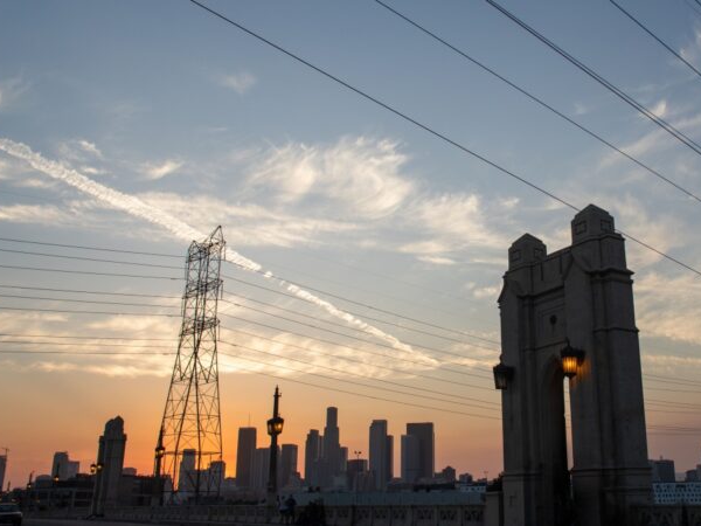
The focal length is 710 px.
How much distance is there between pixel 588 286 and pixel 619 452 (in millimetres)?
5211

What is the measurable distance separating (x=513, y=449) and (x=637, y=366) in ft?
18.3

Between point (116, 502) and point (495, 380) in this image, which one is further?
point (116, 502)

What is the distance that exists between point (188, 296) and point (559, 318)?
51.8 meters

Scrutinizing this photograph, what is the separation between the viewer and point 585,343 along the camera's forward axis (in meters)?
22.3

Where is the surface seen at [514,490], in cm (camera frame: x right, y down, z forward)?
(566, 784, 2435)

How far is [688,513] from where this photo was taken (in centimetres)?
1820

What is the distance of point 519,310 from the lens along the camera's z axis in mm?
25897

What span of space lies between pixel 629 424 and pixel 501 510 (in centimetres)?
579

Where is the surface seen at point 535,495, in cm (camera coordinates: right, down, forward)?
(629, 788, 2393)

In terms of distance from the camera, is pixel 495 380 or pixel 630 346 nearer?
pixel 630 346

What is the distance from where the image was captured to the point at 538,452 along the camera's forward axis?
24359 mm

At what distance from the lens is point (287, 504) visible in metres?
32.5

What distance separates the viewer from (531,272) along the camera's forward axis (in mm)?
26009

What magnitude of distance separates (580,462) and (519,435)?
10.3ft

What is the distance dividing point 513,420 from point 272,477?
44.9 ft

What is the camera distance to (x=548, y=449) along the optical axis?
24383 mm

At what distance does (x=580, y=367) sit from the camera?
72.2ft

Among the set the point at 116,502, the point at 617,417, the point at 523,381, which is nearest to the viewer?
the point at 617,417

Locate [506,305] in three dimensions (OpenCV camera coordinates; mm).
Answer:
(5873, 1612, 26591)

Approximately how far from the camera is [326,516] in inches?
1275

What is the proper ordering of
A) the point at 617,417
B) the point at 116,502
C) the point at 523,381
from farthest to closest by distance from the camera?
the point at 116,502 > the point at 523,381 > the point at 617,417

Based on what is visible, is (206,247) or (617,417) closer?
(617,417)
